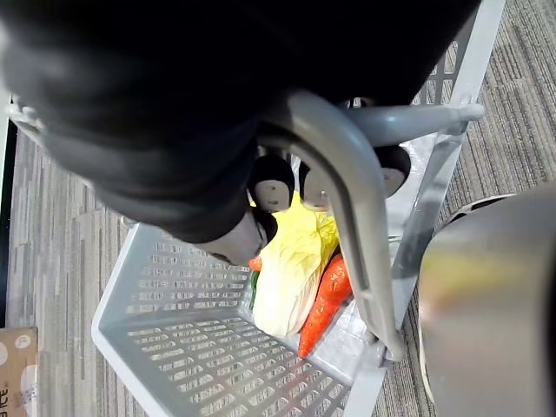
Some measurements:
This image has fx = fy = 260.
(1) Calculate the distance from point x=261, y=117 to point x=135, y=216. Measure in cm. Digits only.
Solution: 3.9
(2) If I'm looking through this camera, how far away is point x=135, y=216? Measure in cm. Digits only.
Solution: 6.6
(3) What depth would a depth sensor at the camera report for point x=309, y=153? Measure in cm. Digits only.
Solution: 6.3
